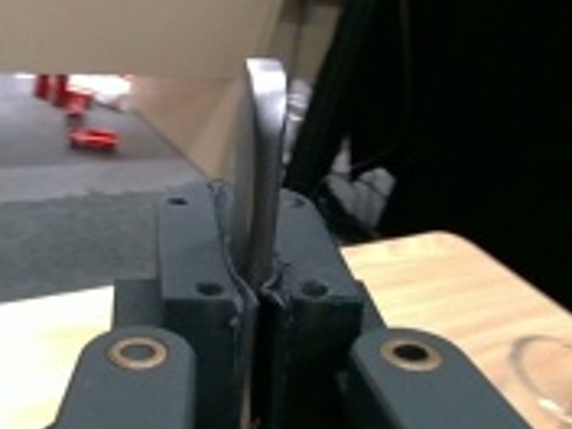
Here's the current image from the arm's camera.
From point [212, 154] to the fork handle seen at [264, 164] it is 2.1 m.
From point [125, 21] to point [563, 284] it is 1.1 m.
From point [346, 17] to point [82, 268] it is 0.8 m.
From point [177, 147] to point [99, 24] it is 0.7 m.
Looking at point [563, 284] and the fork handle seen at [264, 164], the one further back is point [563, 284].
